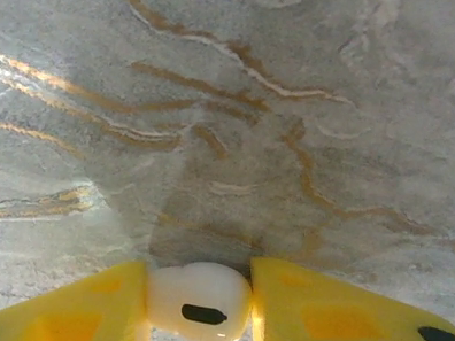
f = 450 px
Width of the white earbud please. Answer in cm. A rough figure will do.
Around 2 cm.
